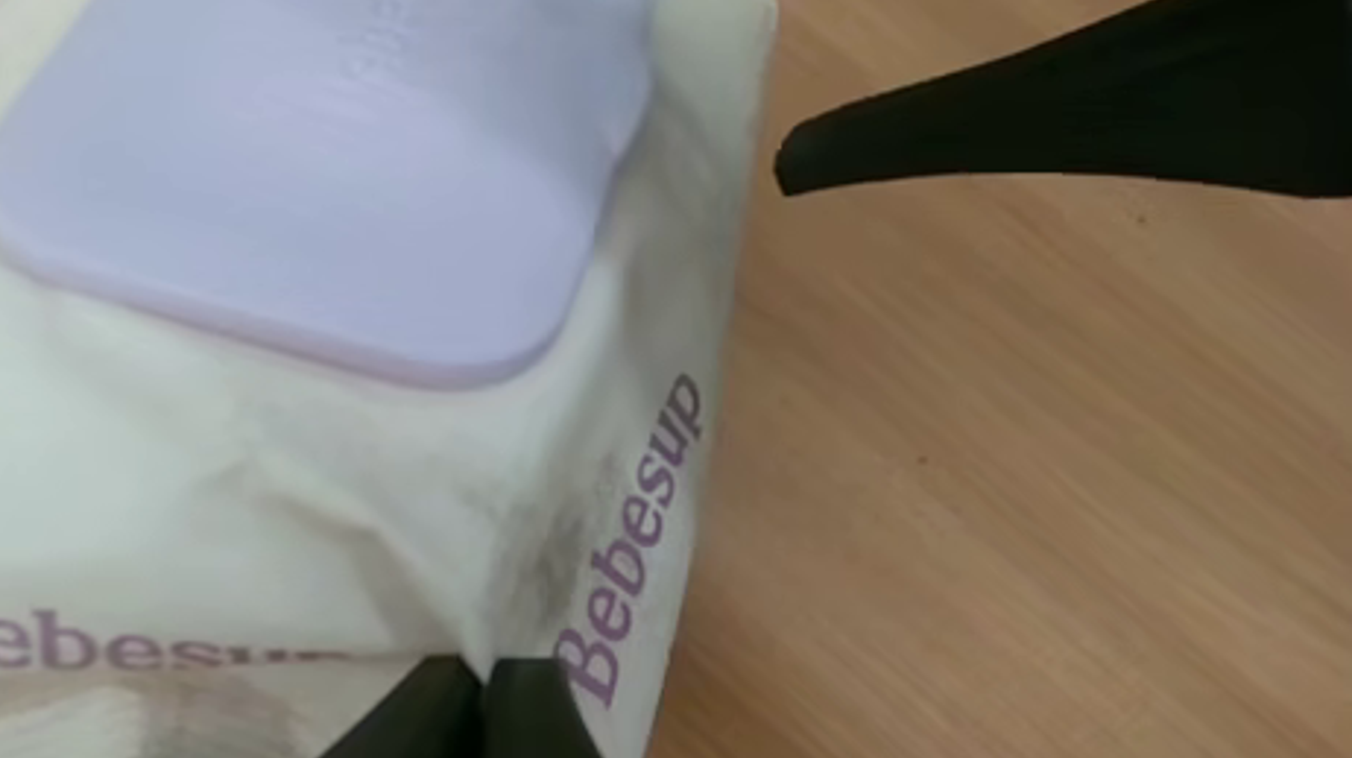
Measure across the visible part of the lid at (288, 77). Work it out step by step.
Actual size ≈ 7.3 cm
Endpoints: (81, 15), (614, 175)
Apparent size = √((614 − 81)² + (175 − 15)²) = 556 px
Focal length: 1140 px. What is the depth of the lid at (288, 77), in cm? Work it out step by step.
Depth = focal length × actual size / apparent size = 1140 × 7.3 / 556 = 15.0 cm
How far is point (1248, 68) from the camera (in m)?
0.13
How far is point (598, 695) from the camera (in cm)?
14.5
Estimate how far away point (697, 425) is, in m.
0.17
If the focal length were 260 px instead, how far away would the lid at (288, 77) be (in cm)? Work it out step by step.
Depth = focal length × actual size / apparent size = 260 × 7.3 / 556 = 3.4 cm
